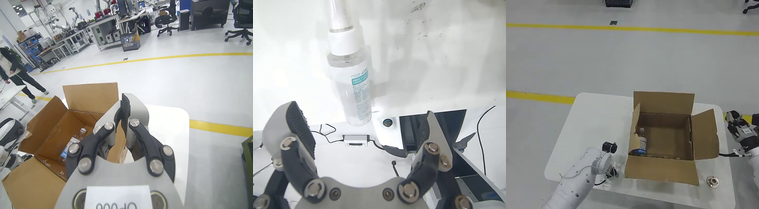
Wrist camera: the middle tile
Input: What is the depth value of the spray bottle seen at [349, 70]?
Output: About 11.5 cm
Input: Depth check: which is nearer the camera, pixel [323, 60] or pixel [400, 128]?
Output: Pixel [323, 60]
Input: Tell me how far into the scene pixel [338, 32] sits, measured from the camera.
Output: About 9.9 cm
Input: Estimate depth: pixel [440, 42].
Output: About 14.1 cm
Input: i need the depth for pixel [321, 135]
Output: About 124.4 cm
